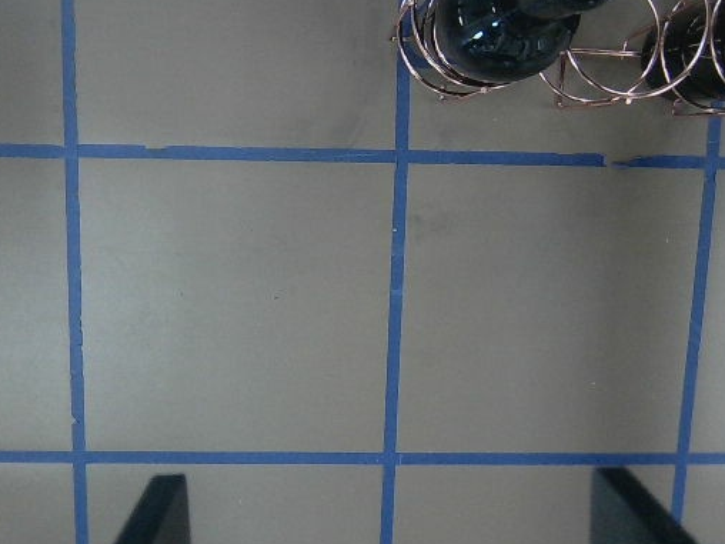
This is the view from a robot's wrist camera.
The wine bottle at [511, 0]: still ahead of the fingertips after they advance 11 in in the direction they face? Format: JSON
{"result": false}
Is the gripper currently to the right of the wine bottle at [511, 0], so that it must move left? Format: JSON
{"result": false}
